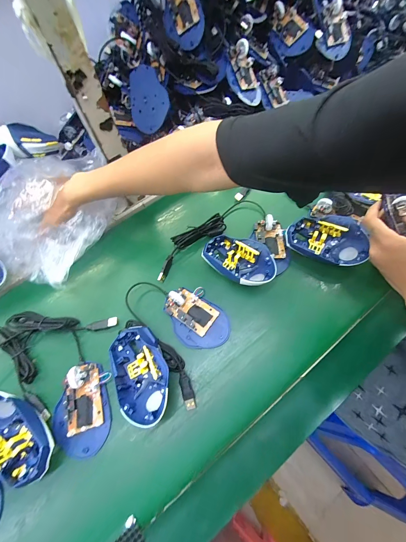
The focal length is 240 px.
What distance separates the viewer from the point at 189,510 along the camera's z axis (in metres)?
0.265

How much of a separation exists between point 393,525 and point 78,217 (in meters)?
1.239

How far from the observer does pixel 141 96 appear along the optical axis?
0.439 metres

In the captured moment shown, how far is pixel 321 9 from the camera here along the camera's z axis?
51.6cm

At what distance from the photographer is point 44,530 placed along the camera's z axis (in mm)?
266

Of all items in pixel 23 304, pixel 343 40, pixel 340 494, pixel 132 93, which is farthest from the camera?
pixel 340 494

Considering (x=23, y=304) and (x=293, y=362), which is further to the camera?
(x=23, y=304)

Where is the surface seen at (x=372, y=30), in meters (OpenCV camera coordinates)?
(0.398, -0.563, 0.557)

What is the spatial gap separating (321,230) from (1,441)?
535 mm

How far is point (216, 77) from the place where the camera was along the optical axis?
0.453 m

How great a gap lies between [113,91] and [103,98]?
0.204 m

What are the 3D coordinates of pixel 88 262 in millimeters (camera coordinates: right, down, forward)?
(-215, -16, 445)

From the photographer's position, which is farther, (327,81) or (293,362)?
(327,81)

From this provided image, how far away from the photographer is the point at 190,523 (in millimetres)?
258

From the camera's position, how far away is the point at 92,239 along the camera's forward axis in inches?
17.05

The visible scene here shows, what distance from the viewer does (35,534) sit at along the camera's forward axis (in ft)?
0.868

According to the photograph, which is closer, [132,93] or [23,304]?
[23,304]

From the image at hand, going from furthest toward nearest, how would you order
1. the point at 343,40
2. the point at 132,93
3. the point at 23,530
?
the point at 343,40, the point at 132,93, the point at 23,530

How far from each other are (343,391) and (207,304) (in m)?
0.210

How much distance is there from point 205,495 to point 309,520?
2.713ft

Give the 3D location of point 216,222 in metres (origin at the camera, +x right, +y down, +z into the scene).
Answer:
(0.025, -0.087, 0.427)

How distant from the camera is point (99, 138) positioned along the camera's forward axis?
35.5cm

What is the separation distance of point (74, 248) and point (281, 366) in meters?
0.367
